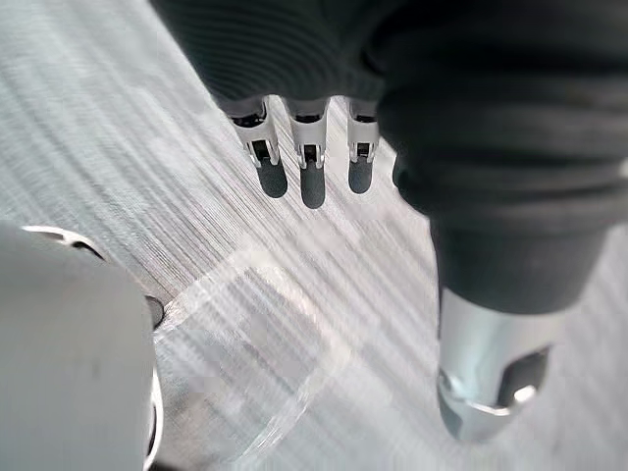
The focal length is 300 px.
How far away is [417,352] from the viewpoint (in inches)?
25.79

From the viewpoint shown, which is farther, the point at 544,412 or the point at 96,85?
the point at 544,412

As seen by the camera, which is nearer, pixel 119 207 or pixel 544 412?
pixel 119 207

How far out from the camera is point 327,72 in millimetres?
74

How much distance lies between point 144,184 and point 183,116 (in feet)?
0.471

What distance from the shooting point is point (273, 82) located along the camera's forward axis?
0.267ft

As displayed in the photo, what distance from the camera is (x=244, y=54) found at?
0.235ft

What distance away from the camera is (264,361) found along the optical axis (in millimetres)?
523

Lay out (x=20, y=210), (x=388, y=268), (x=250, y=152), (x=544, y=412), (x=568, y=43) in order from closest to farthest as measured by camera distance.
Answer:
(x=568, y=43)
(x=250, y=152)
(x=20, y=210)
(x=388, y=268)
(x=544, y=412)

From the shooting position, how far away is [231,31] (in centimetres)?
6.5

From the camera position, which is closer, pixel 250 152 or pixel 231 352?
pixel 250 152

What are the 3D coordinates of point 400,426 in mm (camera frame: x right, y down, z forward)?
(162, 378, 610)

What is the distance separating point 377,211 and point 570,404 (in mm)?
853

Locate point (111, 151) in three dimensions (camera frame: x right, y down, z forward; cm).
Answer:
(-34.0, -14.7, 47.8)

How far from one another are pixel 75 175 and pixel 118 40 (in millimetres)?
249

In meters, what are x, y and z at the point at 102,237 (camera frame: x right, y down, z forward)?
(-0.338, -0.008, 0.455)

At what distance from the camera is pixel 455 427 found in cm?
8.6

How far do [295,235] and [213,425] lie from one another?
0.348 metres

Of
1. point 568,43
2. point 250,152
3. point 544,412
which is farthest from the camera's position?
point 544,412

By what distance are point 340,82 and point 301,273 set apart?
0.508 meters

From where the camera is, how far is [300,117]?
14.6 centimetres

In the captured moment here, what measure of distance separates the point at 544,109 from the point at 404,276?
0.650 meters

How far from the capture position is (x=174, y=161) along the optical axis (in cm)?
51.2
